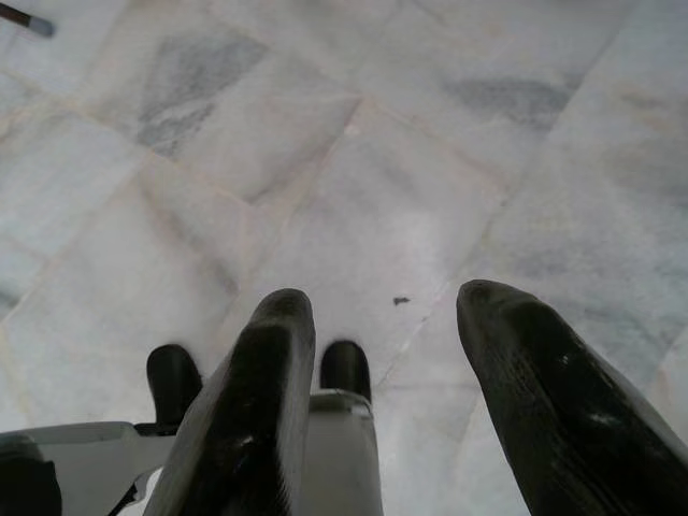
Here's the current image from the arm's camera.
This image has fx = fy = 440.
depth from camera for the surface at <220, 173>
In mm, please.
683 millimeters.
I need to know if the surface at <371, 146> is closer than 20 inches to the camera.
No.
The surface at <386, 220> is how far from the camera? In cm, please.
66.1 centimeters.
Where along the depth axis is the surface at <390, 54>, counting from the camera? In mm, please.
692 millimeters.
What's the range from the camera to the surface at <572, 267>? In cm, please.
64.9 centimeters.
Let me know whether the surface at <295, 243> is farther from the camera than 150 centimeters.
No.
